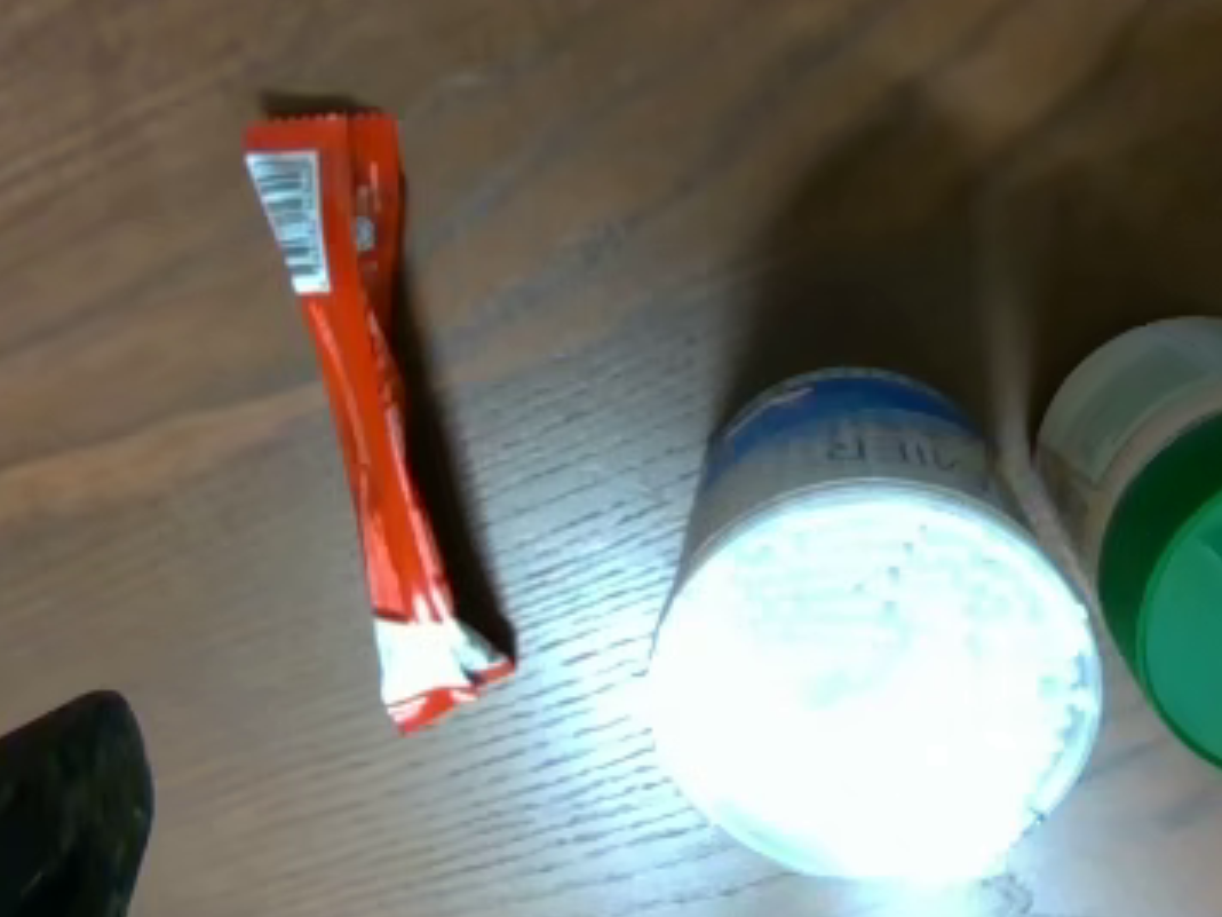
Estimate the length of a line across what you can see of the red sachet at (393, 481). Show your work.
Actual span ~ 14.9 cm
Edge pixels: (315, 118), (444, 712)
Span in pixels = sqrt((444 - 315)**2 + (712 - 118)**2) = 608 px
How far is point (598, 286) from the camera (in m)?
0.263
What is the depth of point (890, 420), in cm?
22.6
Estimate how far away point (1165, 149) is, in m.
0.244
